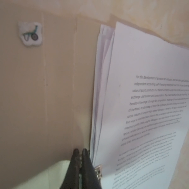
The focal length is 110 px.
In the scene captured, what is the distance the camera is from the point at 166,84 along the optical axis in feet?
0.484

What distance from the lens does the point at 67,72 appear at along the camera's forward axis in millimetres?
76

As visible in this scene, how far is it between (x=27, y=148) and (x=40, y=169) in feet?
0.072

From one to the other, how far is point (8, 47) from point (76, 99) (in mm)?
53

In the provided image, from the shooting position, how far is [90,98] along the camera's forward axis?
0.091 m

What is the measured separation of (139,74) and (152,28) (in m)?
0.044

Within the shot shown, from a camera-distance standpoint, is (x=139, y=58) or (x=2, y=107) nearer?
(x=2, y=107)

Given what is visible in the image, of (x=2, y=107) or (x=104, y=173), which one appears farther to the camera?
(x=104, y=173)

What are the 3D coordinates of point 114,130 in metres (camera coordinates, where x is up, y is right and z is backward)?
(-0.035, 0.020, -0.115)

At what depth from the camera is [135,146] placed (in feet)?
0.477

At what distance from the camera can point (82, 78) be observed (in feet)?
0.273

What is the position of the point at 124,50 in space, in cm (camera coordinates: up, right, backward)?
(3.6, 2.6, -9.7)

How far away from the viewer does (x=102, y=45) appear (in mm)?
85

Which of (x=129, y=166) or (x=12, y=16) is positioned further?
(x=129, y=166)

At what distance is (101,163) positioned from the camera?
11.8 cm

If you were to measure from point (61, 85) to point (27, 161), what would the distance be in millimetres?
58

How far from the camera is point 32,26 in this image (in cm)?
5.8
